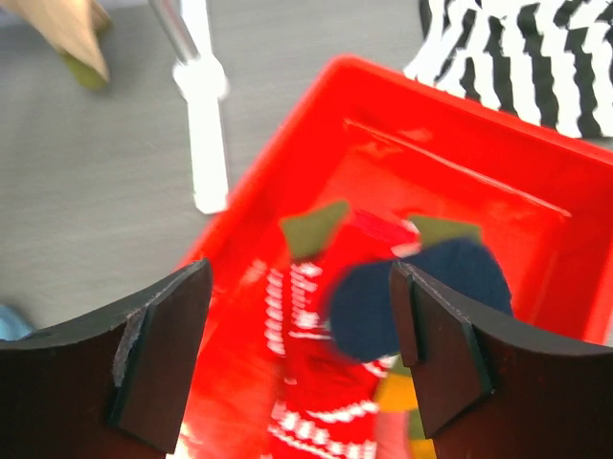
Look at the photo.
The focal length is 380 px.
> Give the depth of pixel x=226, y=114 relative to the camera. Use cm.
About 44.6cm.
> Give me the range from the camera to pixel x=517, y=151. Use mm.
About 342mm.
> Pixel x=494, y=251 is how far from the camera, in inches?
About 14.1in.
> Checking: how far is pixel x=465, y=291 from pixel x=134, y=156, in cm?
About 37.7cm.
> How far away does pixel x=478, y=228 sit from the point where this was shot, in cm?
About 35.7cm.
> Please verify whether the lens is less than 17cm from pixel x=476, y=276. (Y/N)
N.
